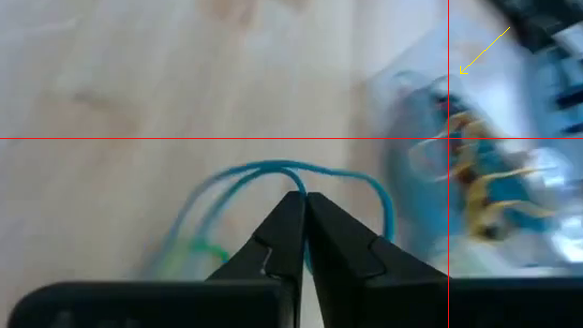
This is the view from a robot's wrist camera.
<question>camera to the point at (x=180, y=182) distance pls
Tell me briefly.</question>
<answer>Close to 0.174 meters.</answer>
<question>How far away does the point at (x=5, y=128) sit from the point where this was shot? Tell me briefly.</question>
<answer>Looks like 0.137 meters.</answer>
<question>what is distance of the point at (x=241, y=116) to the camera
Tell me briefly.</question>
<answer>I'd say 0.209 meters.</answer>
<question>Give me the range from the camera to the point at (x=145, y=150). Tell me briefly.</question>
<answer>That's 0.168 meters.</answer>
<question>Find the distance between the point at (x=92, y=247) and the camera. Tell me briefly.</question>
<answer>That's 0.144 meters.</answer>
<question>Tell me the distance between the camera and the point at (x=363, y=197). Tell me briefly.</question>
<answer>0.252 meters or so.</answer>
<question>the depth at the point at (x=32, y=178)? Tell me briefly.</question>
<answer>Roughly 0.138 meters from the viewpoint.</answer>
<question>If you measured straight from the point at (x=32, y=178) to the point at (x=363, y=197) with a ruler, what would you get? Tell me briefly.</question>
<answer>~0.195 meters</answer>
